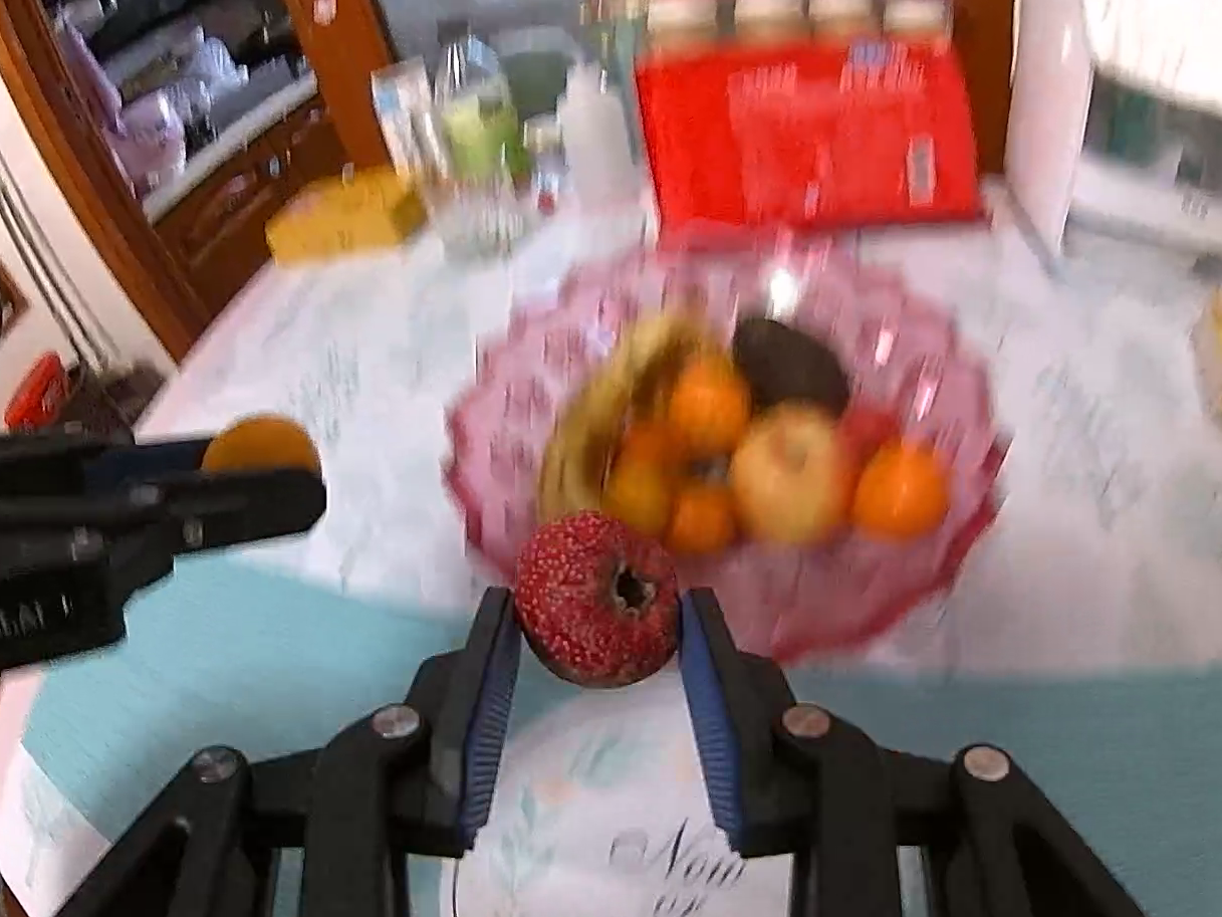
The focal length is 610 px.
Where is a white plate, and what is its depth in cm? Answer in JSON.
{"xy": [626, 889], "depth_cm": 21.0}
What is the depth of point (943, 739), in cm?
22.1
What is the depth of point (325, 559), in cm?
34.8
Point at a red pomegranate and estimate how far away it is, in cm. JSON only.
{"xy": [595, 597], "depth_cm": 11.0}
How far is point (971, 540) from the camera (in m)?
0.211
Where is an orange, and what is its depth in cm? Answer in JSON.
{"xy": [259, 445], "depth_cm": 14.7}
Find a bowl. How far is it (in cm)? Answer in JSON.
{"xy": [878, 616], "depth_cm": 20.1}
